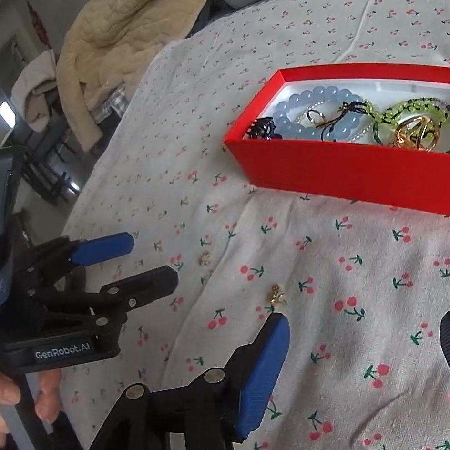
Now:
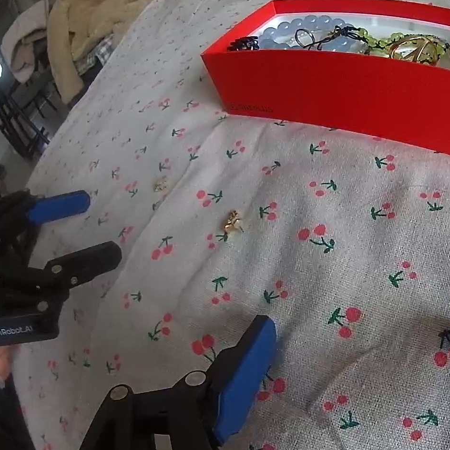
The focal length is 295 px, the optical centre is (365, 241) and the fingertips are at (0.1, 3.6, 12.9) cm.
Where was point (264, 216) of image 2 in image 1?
[303, 290]
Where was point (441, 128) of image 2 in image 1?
[448, 198]
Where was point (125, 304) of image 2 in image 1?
[189, 367]
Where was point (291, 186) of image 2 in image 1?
[323, 261]
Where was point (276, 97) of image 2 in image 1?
[298, 176]
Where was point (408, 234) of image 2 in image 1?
[425, 299]
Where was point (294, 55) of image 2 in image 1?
[310, 145]
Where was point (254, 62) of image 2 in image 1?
[274, 149]
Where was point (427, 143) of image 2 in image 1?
[438, 209]
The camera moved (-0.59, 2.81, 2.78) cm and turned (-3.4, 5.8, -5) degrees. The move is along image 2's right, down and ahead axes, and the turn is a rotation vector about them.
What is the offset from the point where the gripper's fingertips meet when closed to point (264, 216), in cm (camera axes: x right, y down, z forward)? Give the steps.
In image 1: (303, 290)
Lens distortion: small
Without the rotation = (303, 290) rotated by (3.4, -5.8, 5) degrees = (268, 266)
Parallax in y = 266 − 216 = 50 px
Pixels from centre = 266 − 241 = 25 px
Depth = (focal length × move down − pixels from centre × move ahead) / parallax = (295 × 2.81 − 25 × 2.78) / 50 = (828.95 − 69.5) / 50 = 759.45 / 50 = 15.2 cm
Right of the camera ≈ -5.5 cm
Down from the camera ≈ -1.4 cm
From the fingertips = (right, down, depth) − fingertips = (-5.5, -1.4, 15.2) − (0.1, 3.6, 12.9) = (-5.6, -5.0, 2.3) cm
If I closed now, would that point be between the fingertips? no
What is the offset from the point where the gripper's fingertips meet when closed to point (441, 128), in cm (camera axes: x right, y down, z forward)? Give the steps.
In image 1: (448, 198)
Lens distortion: too large to triangulate
Estimated depth ≈ 14.4 cm
Right of the camera ≈ 4.0 cm
Down from the camera ≈ -6.0 cm
From the fingertips = (right, down, depth) − fingertips = (4.0, -6.0, 14.4) − (0.1, 3.6, 12.9) = (3.9, -9.6, 1.5) cm
If I closed now, would that point be between the fingertips? no
